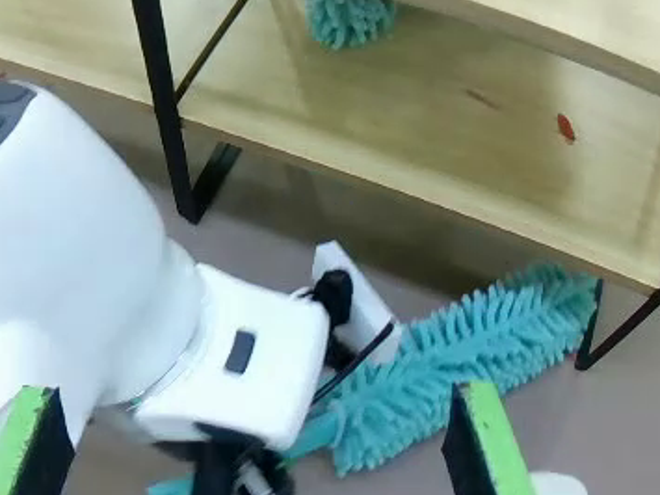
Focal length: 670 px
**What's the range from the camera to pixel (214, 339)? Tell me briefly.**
The z-distance from the camera to pixel (214, 339) is 29.7 centimetres.

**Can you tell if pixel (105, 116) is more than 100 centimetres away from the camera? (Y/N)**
N.

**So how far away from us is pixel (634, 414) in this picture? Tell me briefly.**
The distance between the lens and pixel (634, 414) is 57.4 centimetres.

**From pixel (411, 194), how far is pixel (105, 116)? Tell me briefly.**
Pixel (105, 116) lies at a distance from pixel (411, 194) of about 38.6 centimetres.

